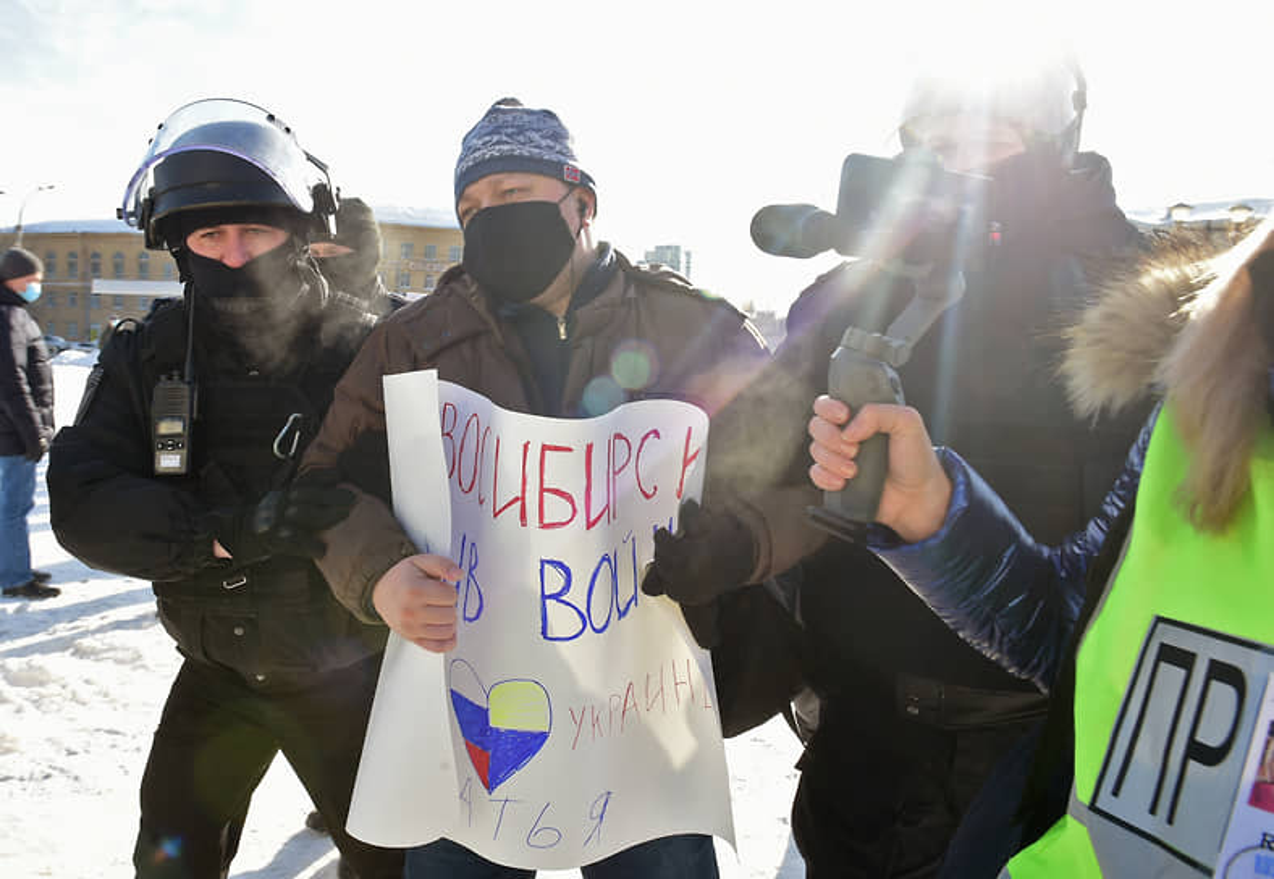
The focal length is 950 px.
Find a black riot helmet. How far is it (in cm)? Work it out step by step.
Position in the image: (225, 173)
Edge pixels: (130, 180), (325, 170)
Size in pixels = sqrt((325 - 130)^2 + (180 - 170)^2) = 195 px
Real size ≈ 31.0 cm
Depth = focal length * real size / size in pixels = 950 * 31.0 / 195 = 151.0 cm
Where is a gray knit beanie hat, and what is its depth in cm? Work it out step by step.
Position in the image: (518, 146)
Edge pixels: (461, 144), (574, 151)
Size in pixels = sqrt((574 - 461)^2 + (151 - 144)^2) = 113 px
Real size ≈ 15.2 cm
Depth = focal length * real size / size in pixels = 950 * 15.2 / 113 = 127.8 cm
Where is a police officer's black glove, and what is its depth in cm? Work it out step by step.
Position in the image: (285, 519)
Edge pixels: (222, 543), (353, 493)
Size in pixels = sqrt((353 - 222)^2 + (543 - 493)^2) = 140 px
Real size ≈ 17.9 cm
Depth = focal length * real size / size in pixels = 950 * 17.9 / 140 = 121.5 cm
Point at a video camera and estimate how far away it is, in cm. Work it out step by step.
Position in the image: (901, 243)
Edge pixels: (843, 537), (911, 152)
Size in pixels = sqrt((911 - 843)^2 + (537 - 152)^2) = 391 px
Real size ≈ 31.7 cm
Depth = focal length * real size / size in pixels = 950 * 31.7 / 391 = 77.0 cm
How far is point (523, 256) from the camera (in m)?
1.254
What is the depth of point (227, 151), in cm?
147.1
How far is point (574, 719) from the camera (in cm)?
112.0
